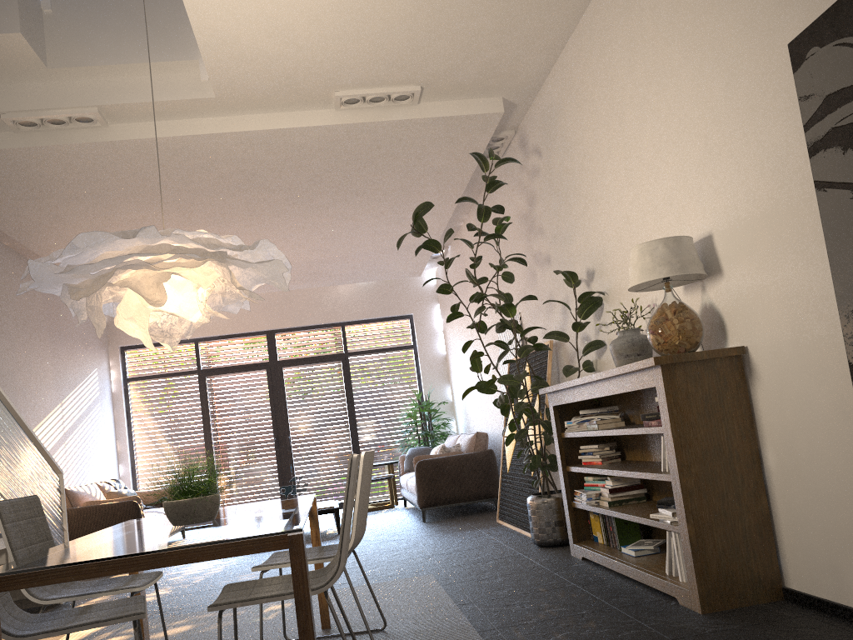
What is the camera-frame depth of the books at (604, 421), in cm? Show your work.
Opposite edges: (589, 422), (622, 421)
Physical span across the line of sight ≈ 21.5 cm
Span in pixels = sqrt((622 - 589)^2 + (422 - 421)^2) = 33 px
Focal length ≈ 740 px
Depth = focal length * physical span / span in pixels = 740 * 21.5 / 33 = 482.1 cm
